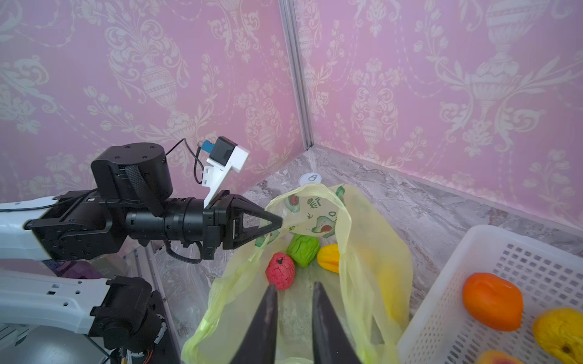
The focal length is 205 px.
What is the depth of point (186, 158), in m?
0.668
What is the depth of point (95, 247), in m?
0.254
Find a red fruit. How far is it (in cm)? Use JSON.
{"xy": [280, 270], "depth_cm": 42.8}
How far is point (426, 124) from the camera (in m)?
0.572
